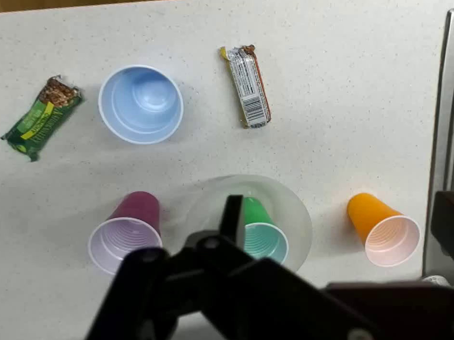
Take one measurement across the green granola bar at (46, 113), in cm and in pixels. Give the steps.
Actual size ~ 12.1 cm
Edges: (17, 151), (68, 85)
Apparent size = sqrt((68 - 17)**2 + (151 - 85)**2) = 83 px
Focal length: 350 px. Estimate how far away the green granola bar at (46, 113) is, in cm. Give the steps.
Distance = focal length * actual size / apparent size = 350 * 12.1 / 83 = 51.0 cm
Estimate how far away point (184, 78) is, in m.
0.51
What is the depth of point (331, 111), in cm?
56.7
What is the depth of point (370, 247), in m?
0.58
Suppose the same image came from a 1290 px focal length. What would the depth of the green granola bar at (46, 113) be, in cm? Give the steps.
Distance = focal length * actual size / apparent size = 1290 * 12.1 / 83 = 188.1 cm
